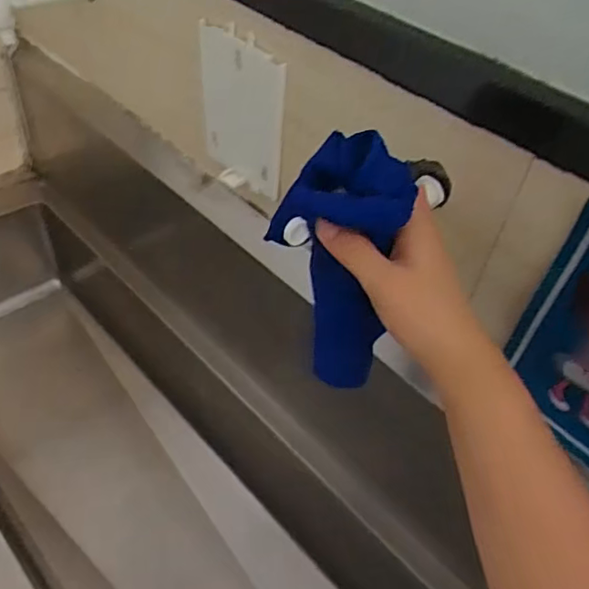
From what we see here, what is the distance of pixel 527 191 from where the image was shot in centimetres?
37.2

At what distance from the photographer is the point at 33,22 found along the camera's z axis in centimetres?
81.8

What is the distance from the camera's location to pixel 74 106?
0.800m

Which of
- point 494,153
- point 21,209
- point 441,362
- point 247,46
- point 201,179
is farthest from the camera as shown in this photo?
point 21,209

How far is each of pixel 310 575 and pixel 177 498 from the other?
23.2 cm

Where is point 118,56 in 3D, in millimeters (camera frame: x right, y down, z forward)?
(-218, -293, 696)

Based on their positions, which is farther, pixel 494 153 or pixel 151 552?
pixel 151 552

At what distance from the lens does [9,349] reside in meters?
0.997

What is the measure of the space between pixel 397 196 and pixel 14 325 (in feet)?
2.994

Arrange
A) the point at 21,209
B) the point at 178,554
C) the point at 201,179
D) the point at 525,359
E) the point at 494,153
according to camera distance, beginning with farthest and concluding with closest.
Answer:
the point at 21,209 → the point at 178,554 → the point at 201,179 → the point at 525,359 → the point at 494,153

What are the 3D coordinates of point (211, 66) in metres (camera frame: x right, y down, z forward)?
(-0.080, -0.219, 0.540)

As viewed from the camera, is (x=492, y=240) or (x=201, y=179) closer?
(x=492, y=240)

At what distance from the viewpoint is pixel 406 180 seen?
1.078ft

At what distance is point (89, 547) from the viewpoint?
82.7cm

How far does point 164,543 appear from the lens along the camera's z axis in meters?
0.836

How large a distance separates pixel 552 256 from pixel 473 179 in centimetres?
7.7

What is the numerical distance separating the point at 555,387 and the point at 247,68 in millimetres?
372

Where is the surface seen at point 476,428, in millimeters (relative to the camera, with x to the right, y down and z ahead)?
(104, 76, 323)

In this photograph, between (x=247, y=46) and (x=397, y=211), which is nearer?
(x=397, y=211)

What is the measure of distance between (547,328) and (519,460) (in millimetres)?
129

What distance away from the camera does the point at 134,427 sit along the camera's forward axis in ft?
3.053

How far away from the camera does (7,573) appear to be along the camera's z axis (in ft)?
1.881

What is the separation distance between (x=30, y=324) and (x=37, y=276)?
0.290 feet
